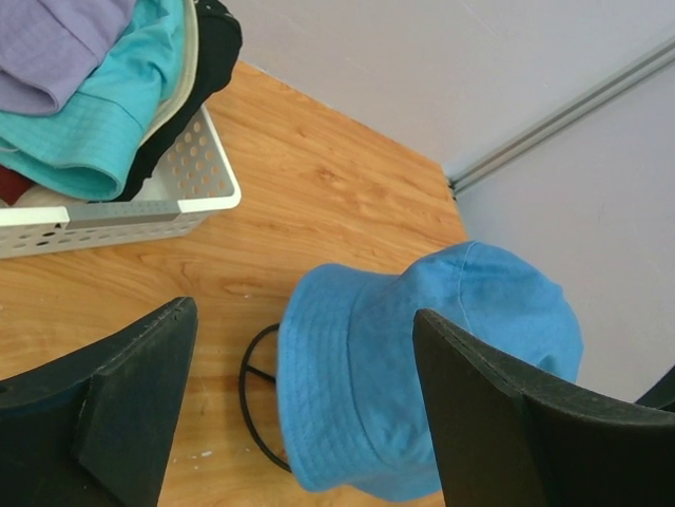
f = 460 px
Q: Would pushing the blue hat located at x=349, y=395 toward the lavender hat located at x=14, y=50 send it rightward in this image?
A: no
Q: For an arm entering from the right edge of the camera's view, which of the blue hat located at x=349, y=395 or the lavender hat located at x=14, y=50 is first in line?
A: the blue hat
